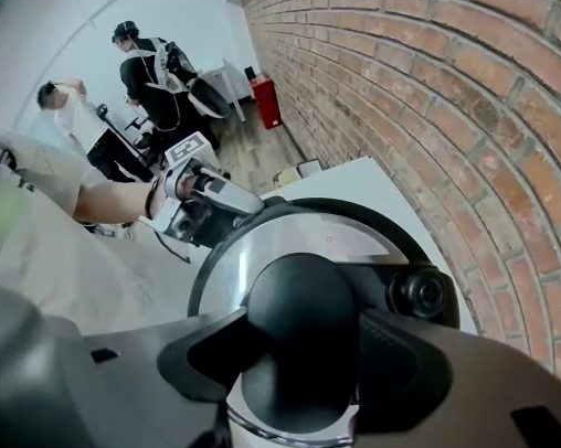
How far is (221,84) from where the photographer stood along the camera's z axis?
5.903 feet

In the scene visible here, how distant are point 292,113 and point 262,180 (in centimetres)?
64.6

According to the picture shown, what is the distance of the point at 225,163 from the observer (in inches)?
70.84

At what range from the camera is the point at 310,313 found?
0.289 ft

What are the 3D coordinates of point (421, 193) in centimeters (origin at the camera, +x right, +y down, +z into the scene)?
(33.6, -7.7, 31.9)

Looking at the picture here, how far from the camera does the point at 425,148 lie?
0.259 m

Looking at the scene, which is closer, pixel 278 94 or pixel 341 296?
pixel 341 296

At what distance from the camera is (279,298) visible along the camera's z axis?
9.4 centimetres

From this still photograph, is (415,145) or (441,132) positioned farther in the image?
(415,145)

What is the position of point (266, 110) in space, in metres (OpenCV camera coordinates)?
(-0.175, -1.241, 1.658)

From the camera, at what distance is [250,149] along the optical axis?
1.794 meters

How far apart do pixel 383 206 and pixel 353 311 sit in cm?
37.3

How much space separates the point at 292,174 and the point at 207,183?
813 millimetres

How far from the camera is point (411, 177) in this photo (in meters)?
0.335

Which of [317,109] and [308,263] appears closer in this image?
[308,263]

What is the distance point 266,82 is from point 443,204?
1810 millimetres

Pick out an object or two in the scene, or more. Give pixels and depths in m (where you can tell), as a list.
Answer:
- lid [318, 241]
- small black valve [423, 294]: 0.086 m
- round knob [299, 309]: 0.090 m

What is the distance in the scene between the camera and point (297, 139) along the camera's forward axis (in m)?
1.423
